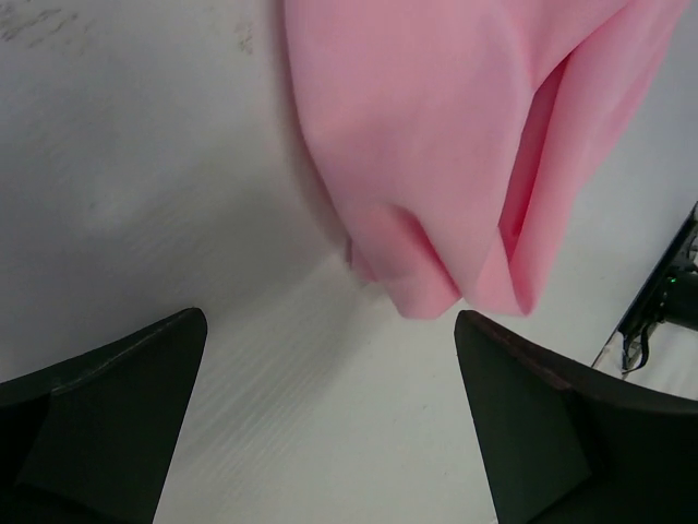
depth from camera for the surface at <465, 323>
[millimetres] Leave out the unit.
138
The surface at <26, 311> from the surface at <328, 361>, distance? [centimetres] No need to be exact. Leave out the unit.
12
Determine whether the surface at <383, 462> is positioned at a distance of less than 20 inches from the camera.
Yes
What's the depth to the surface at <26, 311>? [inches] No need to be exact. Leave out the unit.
5
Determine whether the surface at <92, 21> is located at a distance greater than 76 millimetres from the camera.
Yes
